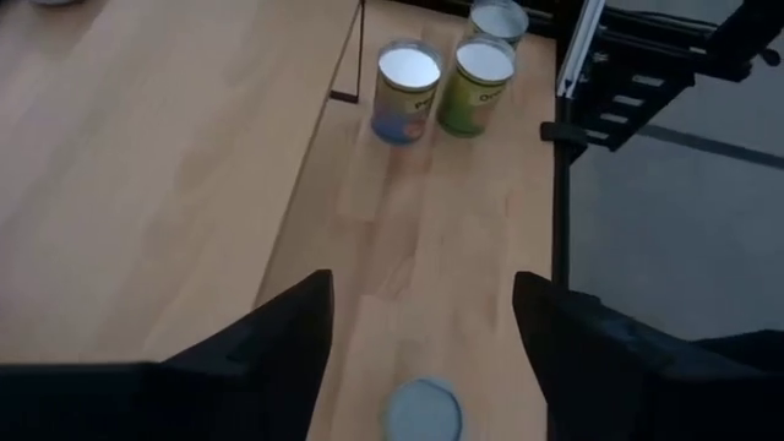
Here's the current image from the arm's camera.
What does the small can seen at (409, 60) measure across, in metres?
About 0.060 m.
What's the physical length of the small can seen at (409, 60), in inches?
About 4.4 in.
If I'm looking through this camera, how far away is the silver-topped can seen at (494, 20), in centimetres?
About 45.0 cm.
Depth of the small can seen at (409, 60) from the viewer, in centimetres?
About 40.6 cm.
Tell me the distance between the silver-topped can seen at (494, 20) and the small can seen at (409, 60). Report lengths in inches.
About 5.0 in.
